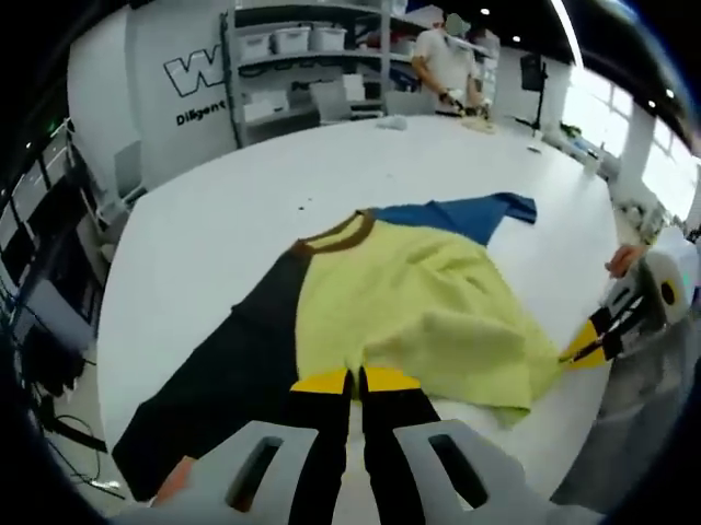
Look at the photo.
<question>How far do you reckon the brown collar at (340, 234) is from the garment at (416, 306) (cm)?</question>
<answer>16.1</answer>
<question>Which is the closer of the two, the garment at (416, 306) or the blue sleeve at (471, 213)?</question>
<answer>garment</answer>
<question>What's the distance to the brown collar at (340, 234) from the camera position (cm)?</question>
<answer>35.1</answer>
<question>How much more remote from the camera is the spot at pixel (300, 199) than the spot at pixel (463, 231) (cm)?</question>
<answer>8.2</answer>
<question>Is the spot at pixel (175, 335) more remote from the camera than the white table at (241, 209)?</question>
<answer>no</answer>
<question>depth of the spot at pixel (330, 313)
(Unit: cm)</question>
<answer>25.4</answer>
